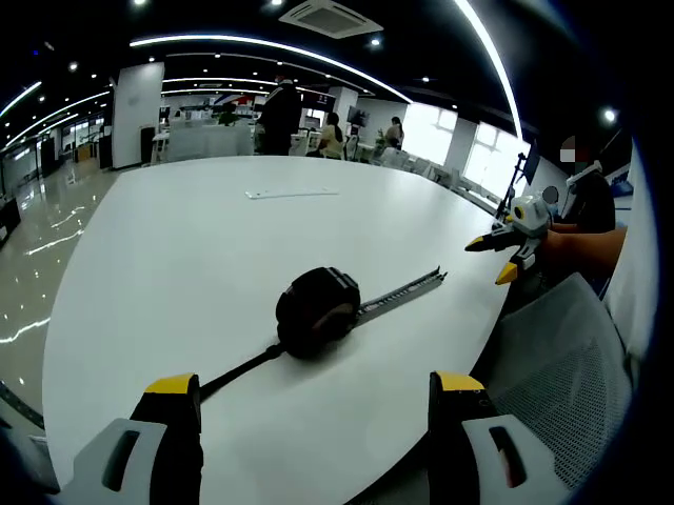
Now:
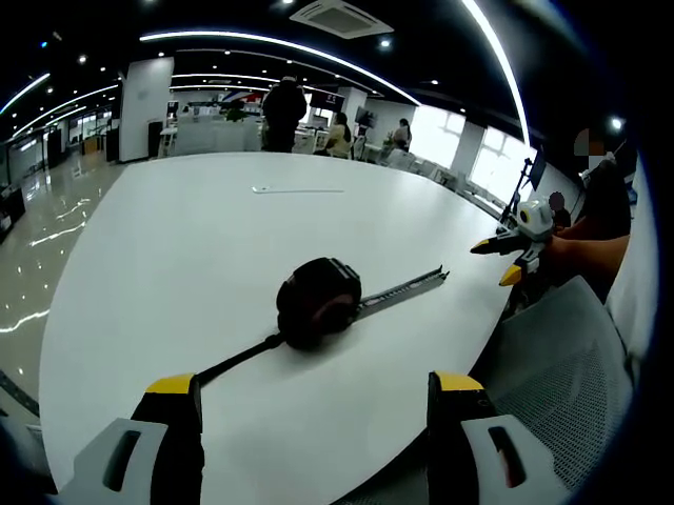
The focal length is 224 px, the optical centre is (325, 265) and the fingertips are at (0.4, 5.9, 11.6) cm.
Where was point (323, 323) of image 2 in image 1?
[323, 332]
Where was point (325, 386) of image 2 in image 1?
[328, 394]
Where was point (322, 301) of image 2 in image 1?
[322, 311]
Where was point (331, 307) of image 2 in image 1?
[331, 317]
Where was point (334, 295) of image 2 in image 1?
[333, 305]
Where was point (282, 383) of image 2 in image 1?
[284, 392]
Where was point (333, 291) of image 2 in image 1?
[333, 302]
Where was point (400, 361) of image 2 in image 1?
[401, 365]
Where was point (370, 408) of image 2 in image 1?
[372, 413]
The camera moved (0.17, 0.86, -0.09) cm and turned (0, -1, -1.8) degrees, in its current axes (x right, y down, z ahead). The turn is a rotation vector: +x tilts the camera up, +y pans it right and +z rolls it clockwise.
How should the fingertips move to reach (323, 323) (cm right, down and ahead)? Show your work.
Same point in image 1: (323, 332)
Lens distortion: small
Without the rotation = (323, 332) rotated by (0, 1, 1.8) degrees = (325, 332)
Parallax in y = 332 − 323 = 9 px, too small to triangulate
Depth ≈ 21.6 cm
Right of the camera = (x − centre x) × depth ÷ focal length = (323 − 325) × 21.6 ÷ 224 = -0.2 cm
Down from the camera = (y − centre y) × depth ÷ focal length = (323 − 265) × 21.6 ÷ 224 = 5.6 cm
From the fingertips = (right, down, depth) − fingertips = (-0.2, 5.6, 21.6) − (0.4, 5.9, 11.6) = (-0.6, -0.3, 10.0) cm
Is that point where the fingertips would close? no
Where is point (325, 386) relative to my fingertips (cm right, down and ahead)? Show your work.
Same point in image 1: (328, 394)
Lens distortion: too large to triangulate
Depth ≈ 19.5 cm
Right of the camera ≈ 0.0 cm
Down from the camera ≈ 11.8 cm
From the fingertips = (right, down, depth) − fingertips = (0.0, 11.8, 19.5) − (0.4, 5.9, 11.6) = (-0.4, 5.9, 7.9) cm
Is that point where the fingertips would close? no
